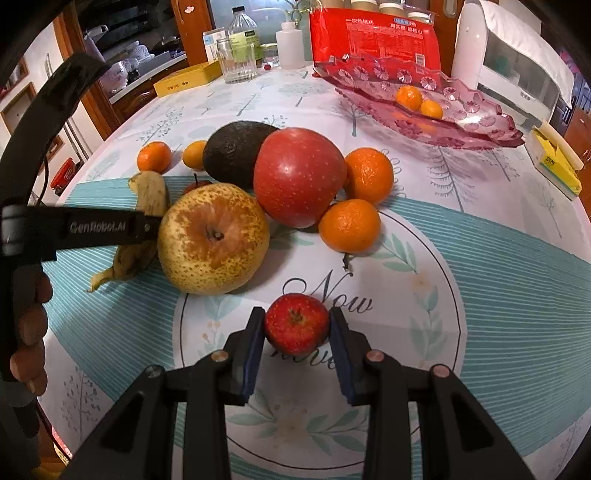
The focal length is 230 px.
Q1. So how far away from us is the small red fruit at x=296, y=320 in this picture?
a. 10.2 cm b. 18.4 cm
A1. a

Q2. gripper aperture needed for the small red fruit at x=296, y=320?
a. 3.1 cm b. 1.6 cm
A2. a

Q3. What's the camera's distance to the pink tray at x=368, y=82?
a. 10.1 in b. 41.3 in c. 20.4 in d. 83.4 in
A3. a

